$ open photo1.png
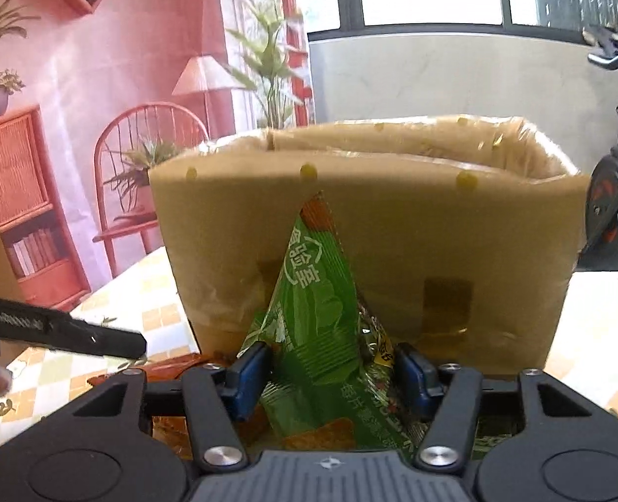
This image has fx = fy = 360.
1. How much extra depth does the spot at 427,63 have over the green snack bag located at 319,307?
129 centimeters
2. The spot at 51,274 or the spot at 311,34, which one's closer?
The spot at 51,274
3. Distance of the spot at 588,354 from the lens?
29 centimeters
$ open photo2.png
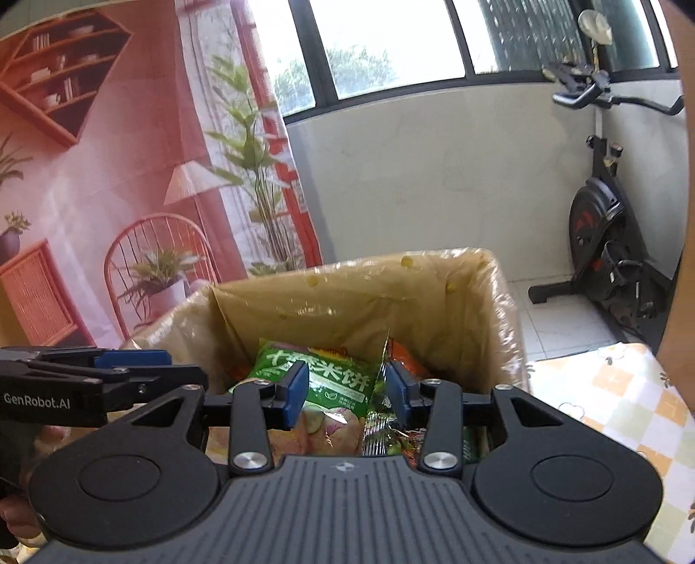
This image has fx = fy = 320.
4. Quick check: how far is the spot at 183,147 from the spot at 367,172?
86 centimeters
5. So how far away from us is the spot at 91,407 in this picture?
10 centimeters
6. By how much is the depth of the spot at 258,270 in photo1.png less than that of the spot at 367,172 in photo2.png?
124 centimeters
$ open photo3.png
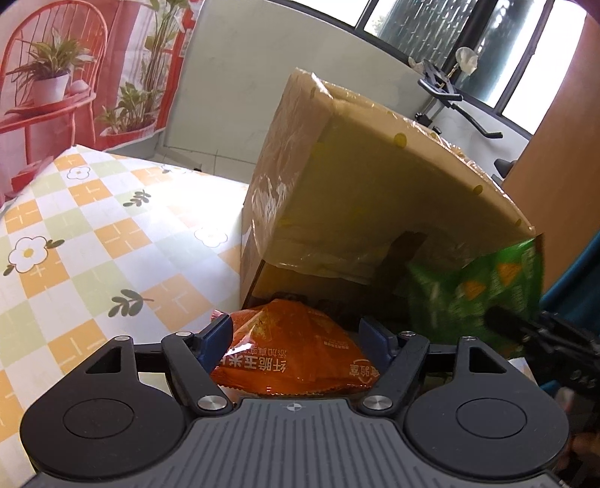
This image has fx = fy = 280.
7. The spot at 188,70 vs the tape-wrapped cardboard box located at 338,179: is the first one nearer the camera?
No
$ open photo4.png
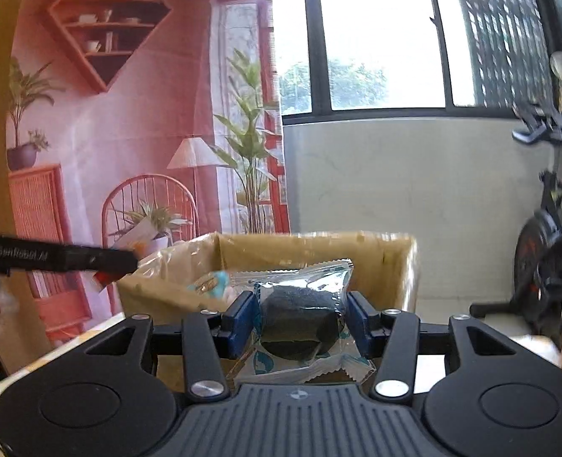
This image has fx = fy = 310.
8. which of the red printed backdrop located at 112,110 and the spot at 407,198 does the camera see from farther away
The spot at 407,198
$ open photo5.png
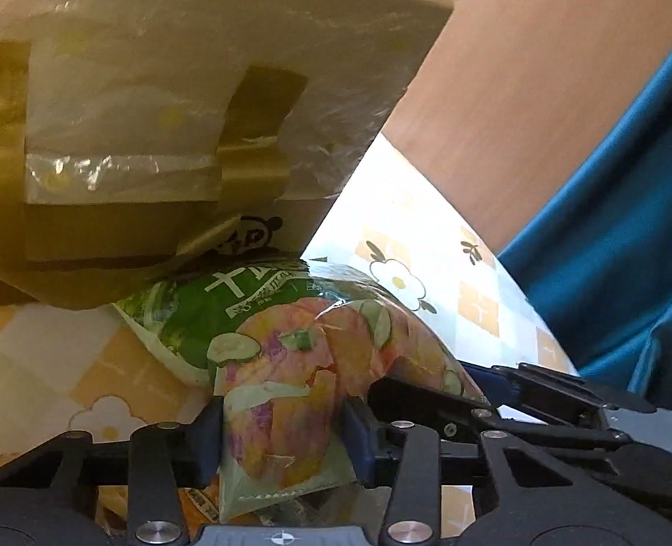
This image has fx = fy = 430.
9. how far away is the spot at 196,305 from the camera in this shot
15 centimeters
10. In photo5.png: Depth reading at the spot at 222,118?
13 centimeters
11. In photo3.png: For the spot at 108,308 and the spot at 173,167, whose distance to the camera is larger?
The spot at 173,167
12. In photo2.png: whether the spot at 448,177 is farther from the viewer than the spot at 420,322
Yes
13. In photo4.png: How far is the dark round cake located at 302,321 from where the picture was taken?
12 centimeters
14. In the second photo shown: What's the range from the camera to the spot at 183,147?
96 centimeters
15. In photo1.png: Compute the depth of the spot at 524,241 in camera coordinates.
17 centimeters
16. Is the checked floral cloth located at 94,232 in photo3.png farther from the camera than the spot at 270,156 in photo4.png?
No
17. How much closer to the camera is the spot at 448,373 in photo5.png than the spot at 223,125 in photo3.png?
127 centimeters
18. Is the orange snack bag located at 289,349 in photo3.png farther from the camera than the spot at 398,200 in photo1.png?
No
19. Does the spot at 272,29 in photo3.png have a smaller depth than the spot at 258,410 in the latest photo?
No
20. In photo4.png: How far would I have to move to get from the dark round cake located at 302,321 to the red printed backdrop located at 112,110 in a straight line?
116 centimeters
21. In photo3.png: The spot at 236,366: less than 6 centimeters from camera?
No
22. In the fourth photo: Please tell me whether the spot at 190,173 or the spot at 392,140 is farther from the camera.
The spot at 392,140
